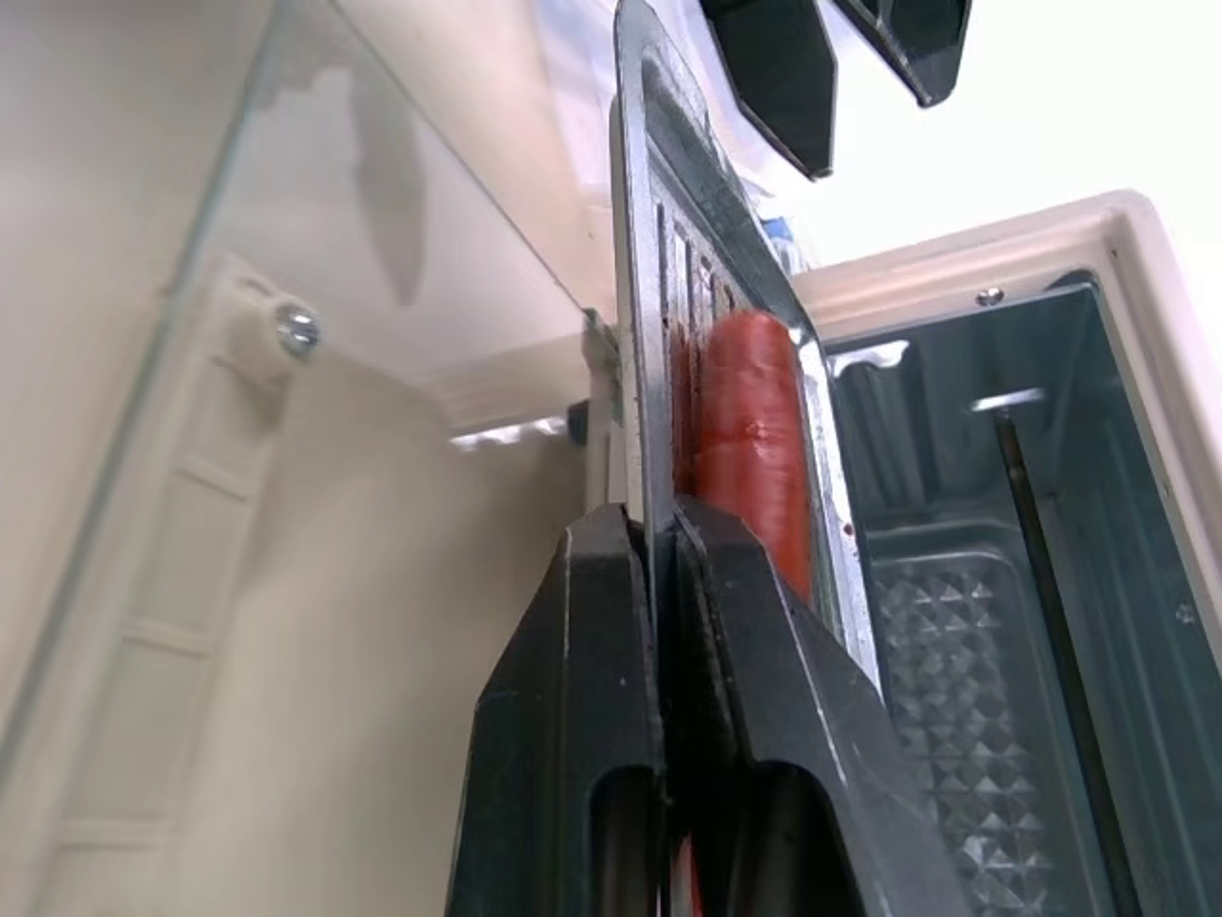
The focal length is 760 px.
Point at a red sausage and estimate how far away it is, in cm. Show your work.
Location: (753, 444)
Edges: (696, 459), (805, 456)
Apparent span = √((805 − 696)² + (459 − 456)²) = 109 px
Real span ≈ 1.8 cm
Depth = focal length × real span ÷ apparent span = 760 × 1.8 ÷ 109 = 12.6 cm
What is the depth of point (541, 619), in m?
0.07
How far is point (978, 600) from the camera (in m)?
0.33
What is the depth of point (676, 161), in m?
0.15
